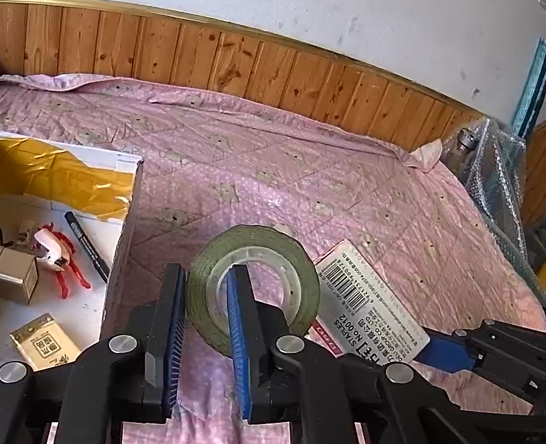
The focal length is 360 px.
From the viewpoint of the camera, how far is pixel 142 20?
2.157 ft

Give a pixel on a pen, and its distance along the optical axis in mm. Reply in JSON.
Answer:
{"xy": [88, 247], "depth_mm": 422}

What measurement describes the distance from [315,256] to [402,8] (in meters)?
0.664

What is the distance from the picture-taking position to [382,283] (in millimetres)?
167

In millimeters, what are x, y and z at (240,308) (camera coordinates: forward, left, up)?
(99, 9, -24)

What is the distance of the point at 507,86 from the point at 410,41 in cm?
46.2

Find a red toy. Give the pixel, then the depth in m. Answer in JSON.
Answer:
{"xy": [58, 253], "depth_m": 0.364}

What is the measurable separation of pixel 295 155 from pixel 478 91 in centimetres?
68.6

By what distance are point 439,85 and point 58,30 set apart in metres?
1.031

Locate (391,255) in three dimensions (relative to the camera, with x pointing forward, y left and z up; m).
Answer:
(0.661, -0.227, -0.066)

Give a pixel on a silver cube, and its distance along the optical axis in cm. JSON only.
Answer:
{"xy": [12, 273], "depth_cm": 31.1}

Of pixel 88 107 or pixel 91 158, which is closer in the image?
pixel 91 158

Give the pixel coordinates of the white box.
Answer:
(120, 253)

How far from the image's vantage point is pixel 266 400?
73 millimetres

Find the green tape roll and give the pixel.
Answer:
[255, 282]

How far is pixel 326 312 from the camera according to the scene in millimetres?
158

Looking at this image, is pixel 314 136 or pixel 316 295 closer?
pixel 316 295

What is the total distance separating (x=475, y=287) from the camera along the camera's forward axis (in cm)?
67.7

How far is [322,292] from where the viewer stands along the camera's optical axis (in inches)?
6.35

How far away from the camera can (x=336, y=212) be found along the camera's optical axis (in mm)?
705

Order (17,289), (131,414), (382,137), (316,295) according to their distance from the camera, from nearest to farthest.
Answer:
(131,414)
(316,295)
(17,289)
(382,137)

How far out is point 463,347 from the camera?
0.158m
